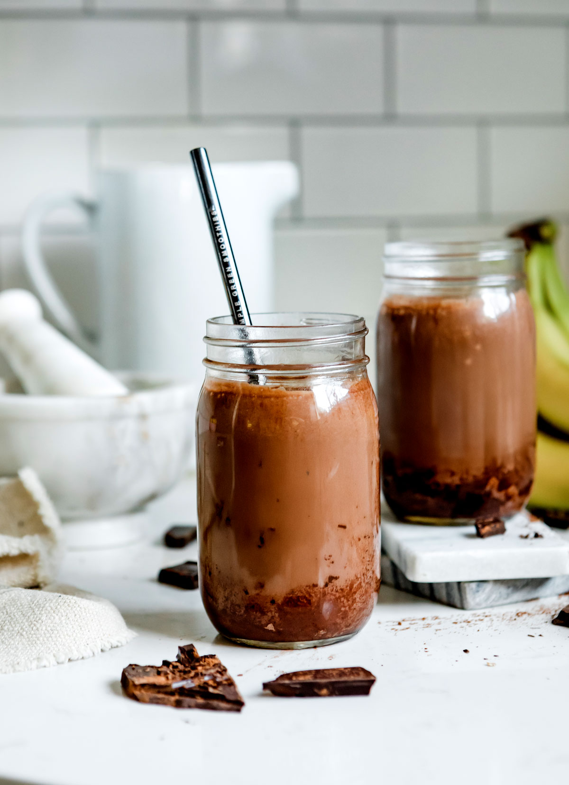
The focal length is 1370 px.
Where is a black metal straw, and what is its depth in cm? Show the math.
Location: (220, 237)
Edges: (196, 148), (243, 324)
Span in the image = sqrt((243 - 196)^2 + (324 - 148)^2) = 182 px
Physical span ≈ 7.8 cm
Depth = focal length * physical span / span in the image = 1370 * 7.8 / 182 = 58.7 cm
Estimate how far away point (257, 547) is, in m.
0.558
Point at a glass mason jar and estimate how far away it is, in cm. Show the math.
Location: (288, 480)
Edges: (286, 313), (290, 648)
Span in the image = sqrt((290 - 286)^2 + (648 - 313)^2) = 335 px
Physical span ≈ 13.7 cm
Depth = focal length * physical span / span in the image = 1370 * 13.7 / 335 = 56.0 cm
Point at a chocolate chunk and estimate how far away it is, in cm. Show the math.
Location: (184, 683)
Edges: (121, 678), (237, 689)
Span in the image = sqrt((237 - 121)^2 + (689 - 678)^2) = 117 px
Physical span ≈ 4.5 cm
Depth = focal length * physical span / span in the image = 1370 * 4.5 / 117 = 52.7 cm
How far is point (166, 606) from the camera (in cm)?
63.4
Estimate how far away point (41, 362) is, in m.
0.750
